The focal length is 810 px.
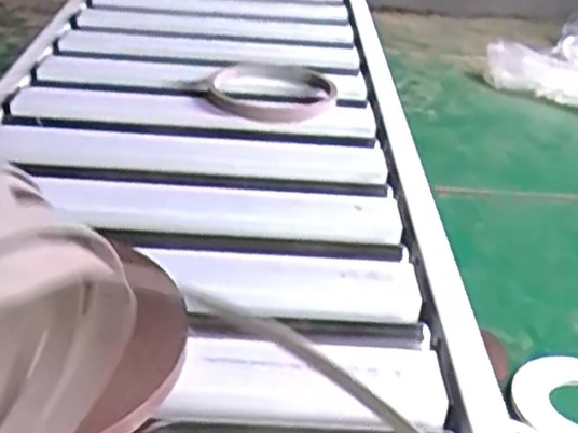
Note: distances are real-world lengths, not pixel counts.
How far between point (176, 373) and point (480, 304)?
170.5 centimetres

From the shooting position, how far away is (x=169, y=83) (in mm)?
1404

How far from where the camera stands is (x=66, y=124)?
119.8 cm

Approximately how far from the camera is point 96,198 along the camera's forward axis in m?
1.006

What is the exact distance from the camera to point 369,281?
3.079 ft

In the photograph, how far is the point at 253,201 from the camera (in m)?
1.053

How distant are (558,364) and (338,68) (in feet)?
3.725

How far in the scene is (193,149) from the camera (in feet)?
3.970

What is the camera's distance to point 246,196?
1047 mm

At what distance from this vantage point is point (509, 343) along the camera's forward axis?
223.7 centimetres

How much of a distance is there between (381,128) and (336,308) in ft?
1.770

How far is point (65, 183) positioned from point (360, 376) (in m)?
0.483

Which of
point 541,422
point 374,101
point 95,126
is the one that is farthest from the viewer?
point 541,422

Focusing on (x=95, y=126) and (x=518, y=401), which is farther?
(x=518, y=401)

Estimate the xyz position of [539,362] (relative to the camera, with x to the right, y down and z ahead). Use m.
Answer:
(0.679, 0.396, 2.208)

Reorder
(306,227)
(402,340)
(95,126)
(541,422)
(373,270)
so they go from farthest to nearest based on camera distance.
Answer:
1. (541,422)
2. (95,126)
3. (306,227)
4. (373,270)
5. (402,340)

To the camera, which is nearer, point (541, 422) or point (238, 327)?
point (238, 327)

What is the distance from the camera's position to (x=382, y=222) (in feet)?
3.512

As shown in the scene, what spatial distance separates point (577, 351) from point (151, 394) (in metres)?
1.868

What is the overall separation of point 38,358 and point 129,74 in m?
0.934

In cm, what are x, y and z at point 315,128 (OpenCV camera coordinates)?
(4.3, -14.4, 133.5)

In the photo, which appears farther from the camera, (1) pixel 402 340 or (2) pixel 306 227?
(2) pixel 306 227

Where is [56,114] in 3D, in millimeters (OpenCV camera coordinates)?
(-358, -157, 1251)
